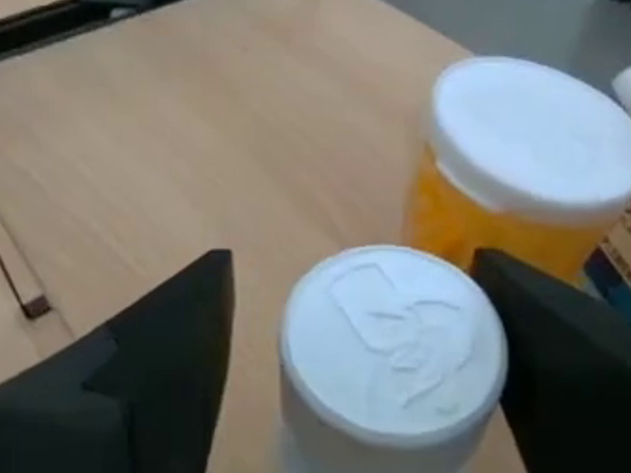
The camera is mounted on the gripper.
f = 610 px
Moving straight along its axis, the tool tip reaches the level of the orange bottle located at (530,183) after 1.1 cm.
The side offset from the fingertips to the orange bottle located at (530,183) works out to 3.4 cm to the right.
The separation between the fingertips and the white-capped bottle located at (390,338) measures 2.4 cm.
